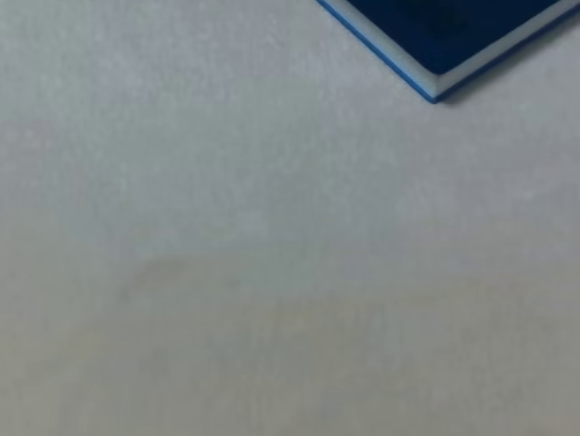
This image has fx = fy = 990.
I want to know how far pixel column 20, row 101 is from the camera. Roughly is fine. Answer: 43 cm from the camera.
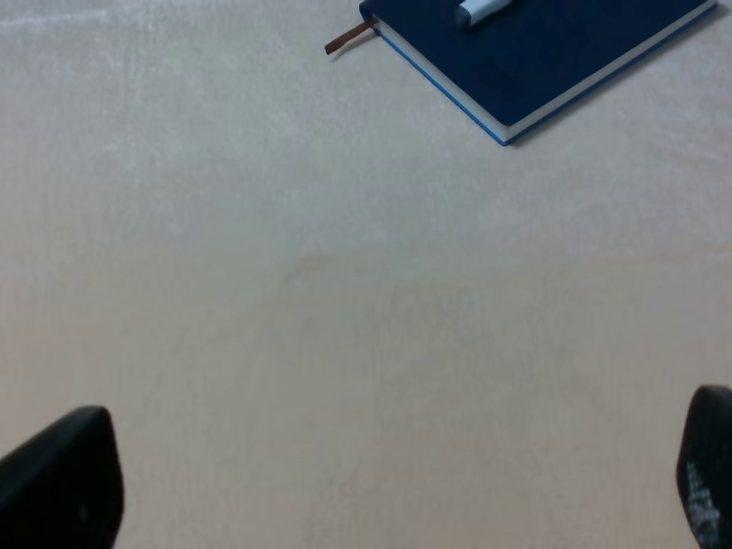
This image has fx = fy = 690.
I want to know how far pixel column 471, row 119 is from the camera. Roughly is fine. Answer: 45 cm from the camera.
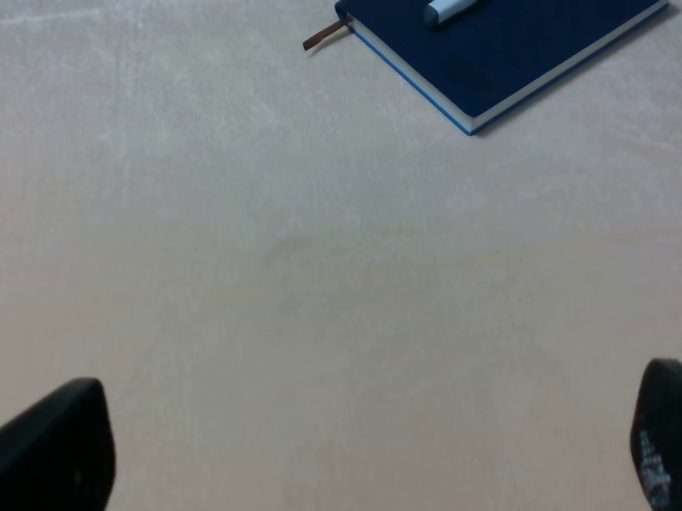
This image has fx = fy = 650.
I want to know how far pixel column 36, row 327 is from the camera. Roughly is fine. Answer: 37 cm from the camera.
